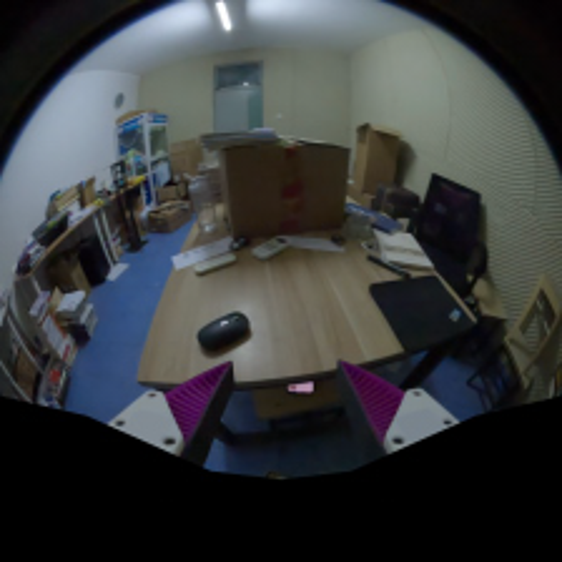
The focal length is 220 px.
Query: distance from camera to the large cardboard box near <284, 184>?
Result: 63 centimetres.
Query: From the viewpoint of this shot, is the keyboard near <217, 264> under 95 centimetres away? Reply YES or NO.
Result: YES.
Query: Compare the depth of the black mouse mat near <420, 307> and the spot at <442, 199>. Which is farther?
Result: The spot at <442, 199>.
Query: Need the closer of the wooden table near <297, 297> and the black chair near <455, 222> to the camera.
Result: The wooden table.
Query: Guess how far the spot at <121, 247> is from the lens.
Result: 217 centimetres.
